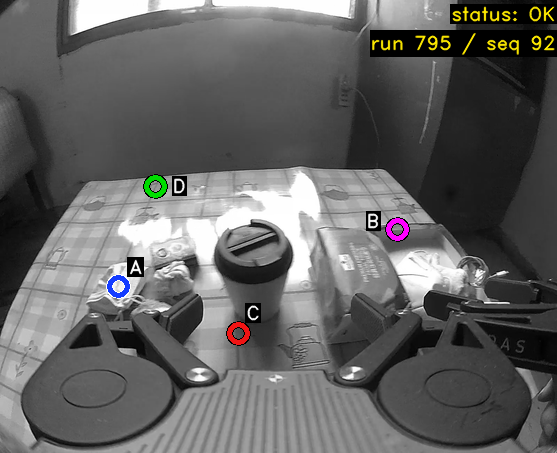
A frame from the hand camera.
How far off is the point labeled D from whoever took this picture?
22.2 inches
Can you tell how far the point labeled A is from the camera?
12.2 inches
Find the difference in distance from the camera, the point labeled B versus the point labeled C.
5.1 inches
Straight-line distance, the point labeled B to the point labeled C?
12.9 inches
